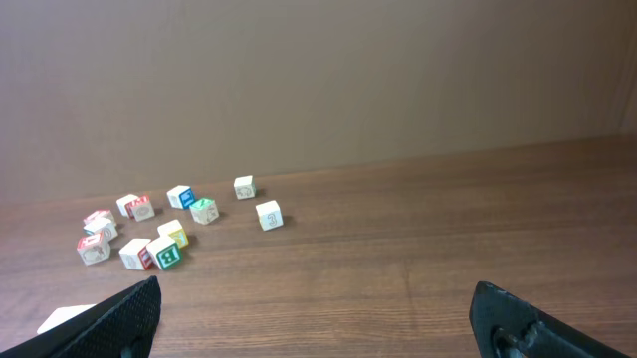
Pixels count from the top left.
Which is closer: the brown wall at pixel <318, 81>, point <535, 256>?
Point <535, 256>
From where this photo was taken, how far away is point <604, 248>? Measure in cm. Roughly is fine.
35 cm
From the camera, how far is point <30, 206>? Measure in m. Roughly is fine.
0.69 m
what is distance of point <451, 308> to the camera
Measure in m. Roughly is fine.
0.31 m
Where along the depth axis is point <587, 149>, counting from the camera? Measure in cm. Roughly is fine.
57 cm
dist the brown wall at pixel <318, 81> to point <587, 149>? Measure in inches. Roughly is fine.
19 in
